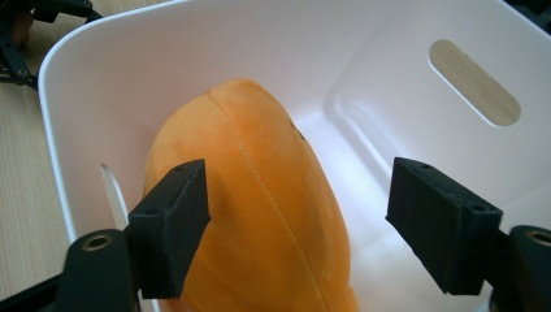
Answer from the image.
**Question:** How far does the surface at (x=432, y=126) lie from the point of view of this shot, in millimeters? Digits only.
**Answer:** 249

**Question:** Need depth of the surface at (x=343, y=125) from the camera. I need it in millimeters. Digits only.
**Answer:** 298

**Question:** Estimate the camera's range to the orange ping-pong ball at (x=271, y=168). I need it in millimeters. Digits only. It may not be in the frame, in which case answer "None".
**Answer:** None

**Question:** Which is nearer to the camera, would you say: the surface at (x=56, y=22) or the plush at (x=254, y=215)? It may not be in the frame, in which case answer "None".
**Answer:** plush at (x=254, y=215)

